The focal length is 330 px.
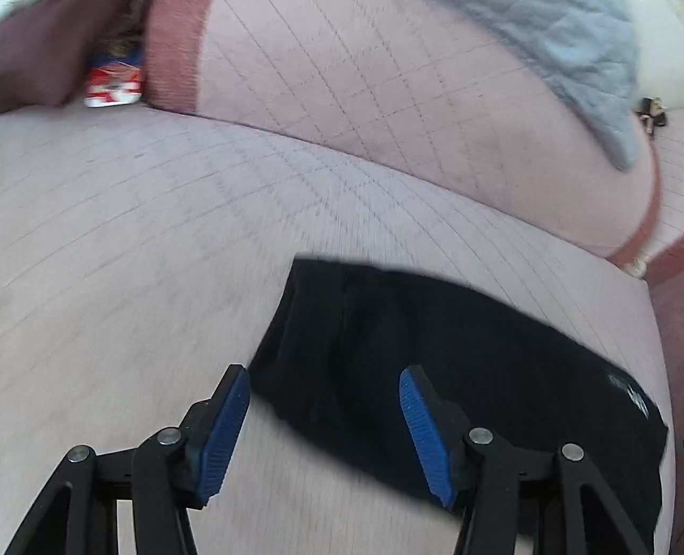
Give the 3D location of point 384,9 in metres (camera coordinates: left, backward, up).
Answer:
(-0.042, -0.221, 0.243)

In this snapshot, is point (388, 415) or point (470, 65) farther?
point (470, 65)

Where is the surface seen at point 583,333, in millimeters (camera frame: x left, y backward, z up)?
(-270, -290, -61)

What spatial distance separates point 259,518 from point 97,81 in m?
0.41

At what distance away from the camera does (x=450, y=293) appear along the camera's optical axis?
0.767 ft

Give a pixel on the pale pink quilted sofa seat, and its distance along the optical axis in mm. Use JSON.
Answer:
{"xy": [88, 258], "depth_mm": 173}

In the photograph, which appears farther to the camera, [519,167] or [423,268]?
[519,167]

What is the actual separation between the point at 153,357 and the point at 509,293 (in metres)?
0.29

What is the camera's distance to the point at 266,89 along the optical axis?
27.3 centimetres

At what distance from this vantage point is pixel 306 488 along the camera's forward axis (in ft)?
0.50

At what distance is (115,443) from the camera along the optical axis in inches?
5.11

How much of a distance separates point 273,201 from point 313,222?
0.04 meters

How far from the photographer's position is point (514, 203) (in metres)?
0.35

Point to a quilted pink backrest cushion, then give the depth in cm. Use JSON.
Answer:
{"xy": [381, 72], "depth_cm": 25.9}

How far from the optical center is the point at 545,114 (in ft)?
0.88

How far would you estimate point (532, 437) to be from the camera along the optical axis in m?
0.20

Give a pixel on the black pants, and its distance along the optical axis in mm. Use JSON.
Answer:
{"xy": [439, 354], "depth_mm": 208}

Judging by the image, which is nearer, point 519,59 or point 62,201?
point 62,201

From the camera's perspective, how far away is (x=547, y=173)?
12.46 inches

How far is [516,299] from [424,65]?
235 millimetres
